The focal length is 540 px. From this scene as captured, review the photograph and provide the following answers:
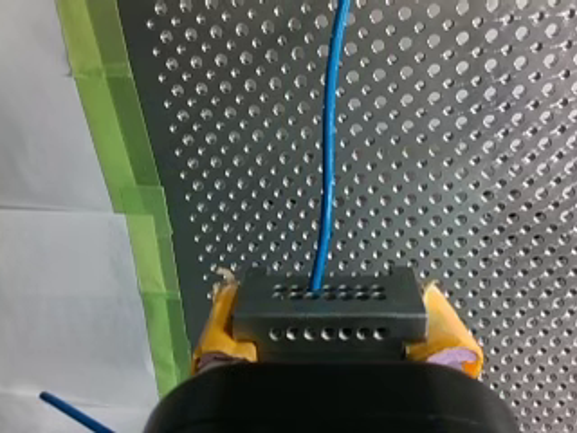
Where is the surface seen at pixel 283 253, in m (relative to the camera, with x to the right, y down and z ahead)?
(-0.004, 0.033, 0.484)

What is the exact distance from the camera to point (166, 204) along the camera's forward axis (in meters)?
0.488

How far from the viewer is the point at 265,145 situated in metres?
0.446

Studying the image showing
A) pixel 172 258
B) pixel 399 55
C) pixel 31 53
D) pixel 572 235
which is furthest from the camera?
pixel 172 258

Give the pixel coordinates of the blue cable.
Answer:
[327, 181]

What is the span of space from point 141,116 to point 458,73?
254 mm

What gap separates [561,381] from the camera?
482 mm

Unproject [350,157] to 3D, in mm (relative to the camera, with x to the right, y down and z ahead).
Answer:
(50, -47, 436)

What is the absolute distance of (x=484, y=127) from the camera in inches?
15.96

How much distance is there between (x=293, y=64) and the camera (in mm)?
415

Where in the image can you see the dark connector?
(329, 302)

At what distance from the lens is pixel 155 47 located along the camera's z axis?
1.420 ft

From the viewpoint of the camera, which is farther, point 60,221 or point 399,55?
point 60,221

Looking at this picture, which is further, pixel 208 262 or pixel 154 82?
pixel 208 262

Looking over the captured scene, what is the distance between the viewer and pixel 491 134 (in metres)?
0.406

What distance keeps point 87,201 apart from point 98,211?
13 mm

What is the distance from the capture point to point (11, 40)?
455 millimetres

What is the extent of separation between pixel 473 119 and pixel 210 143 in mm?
211

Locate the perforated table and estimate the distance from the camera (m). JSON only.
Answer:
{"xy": [522, 181], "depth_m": 0.416}

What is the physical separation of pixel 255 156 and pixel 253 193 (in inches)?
1.39
